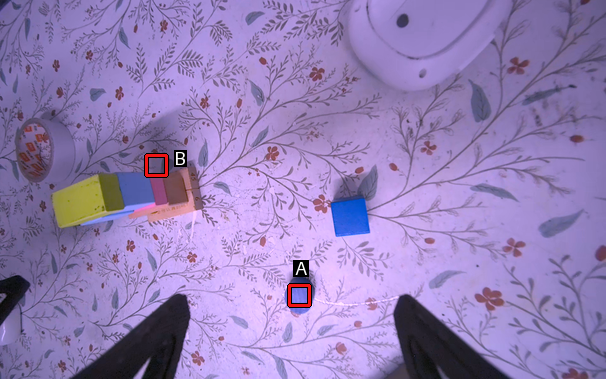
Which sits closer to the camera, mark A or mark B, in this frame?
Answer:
mark A
